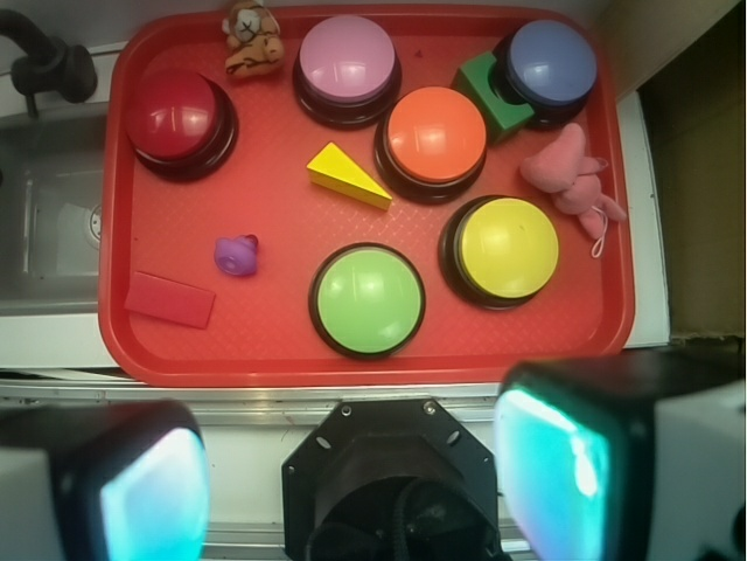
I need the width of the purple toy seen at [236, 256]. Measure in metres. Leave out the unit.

0.029

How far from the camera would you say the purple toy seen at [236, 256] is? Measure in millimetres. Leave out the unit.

270

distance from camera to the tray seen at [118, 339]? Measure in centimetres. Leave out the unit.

27.8

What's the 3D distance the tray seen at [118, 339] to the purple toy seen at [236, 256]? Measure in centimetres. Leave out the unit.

11.0

